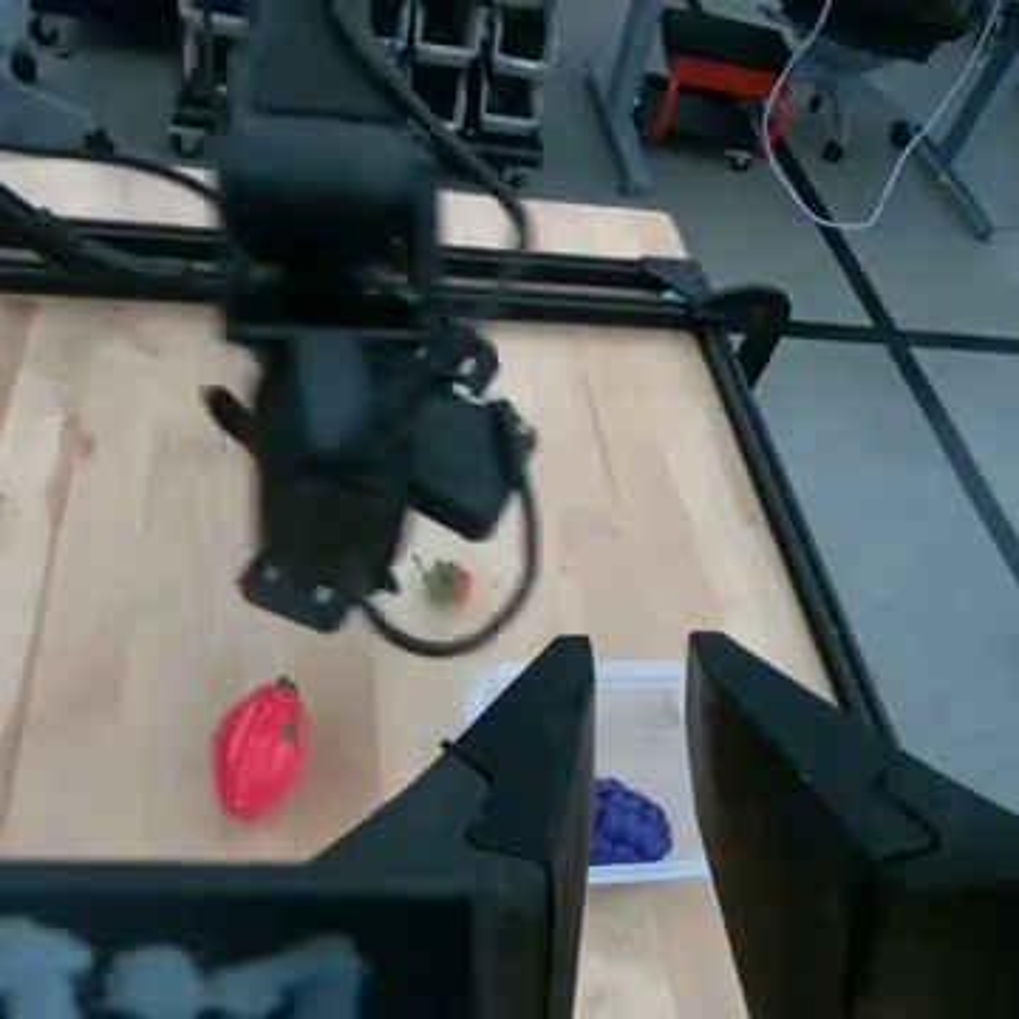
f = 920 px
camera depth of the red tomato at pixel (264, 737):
18.5 inches.
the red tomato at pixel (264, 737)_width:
1.8 inches.
